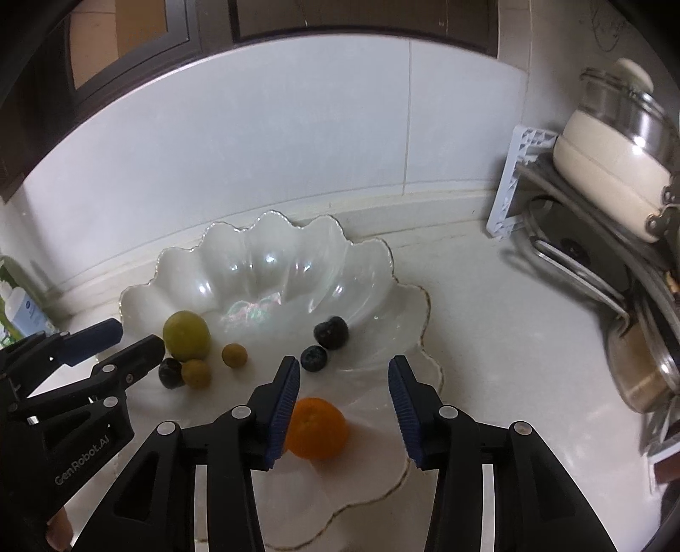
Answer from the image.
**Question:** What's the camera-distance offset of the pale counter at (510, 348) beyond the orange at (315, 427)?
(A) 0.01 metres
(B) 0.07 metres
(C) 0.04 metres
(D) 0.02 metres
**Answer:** (B) 0.07 metres

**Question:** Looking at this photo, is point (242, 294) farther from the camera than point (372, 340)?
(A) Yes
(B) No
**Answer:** (A) Yes

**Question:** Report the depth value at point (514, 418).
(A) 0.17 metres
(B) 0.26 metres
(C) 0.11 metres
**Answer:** (A) 0.17 metres

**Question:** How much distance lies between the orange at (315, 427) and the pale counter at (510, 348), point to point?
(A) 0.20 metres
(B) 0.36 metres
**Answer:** (A) 0.20 metres

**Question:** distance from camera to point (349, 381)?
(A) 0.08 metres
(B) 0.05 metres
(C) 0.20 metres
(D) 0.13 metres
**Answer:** (C) 0.20 metres

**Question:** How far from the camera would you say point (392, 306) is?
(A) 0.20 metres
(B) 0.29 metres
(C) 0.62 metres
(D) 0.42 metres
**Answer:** (A) 0.20 metres

